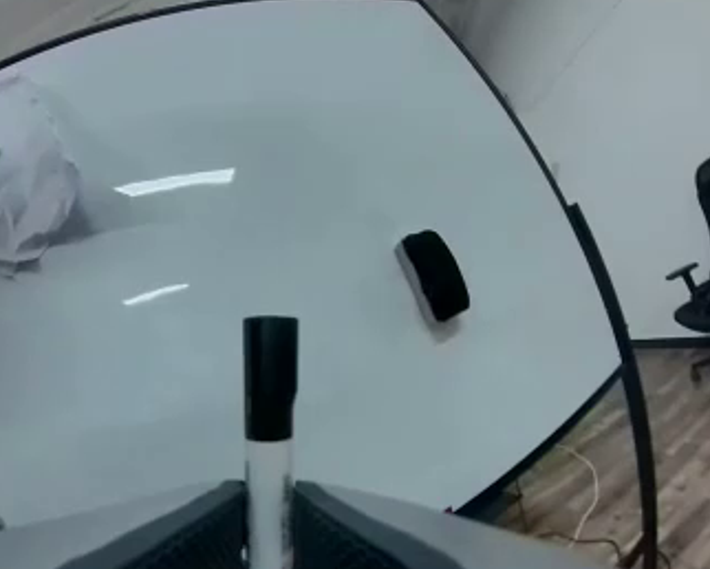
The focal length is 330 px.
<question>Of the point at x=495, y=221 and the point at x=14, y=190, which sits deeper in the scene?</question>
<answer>the point at x=495, y=221</answer>
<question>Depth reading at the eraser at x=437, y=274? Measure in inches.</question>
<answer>roughly 16.6 inches</answer>
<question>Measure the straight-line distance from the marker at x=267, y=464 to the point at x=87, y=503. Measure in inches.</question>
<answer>roughly 12.8 inches</answer>
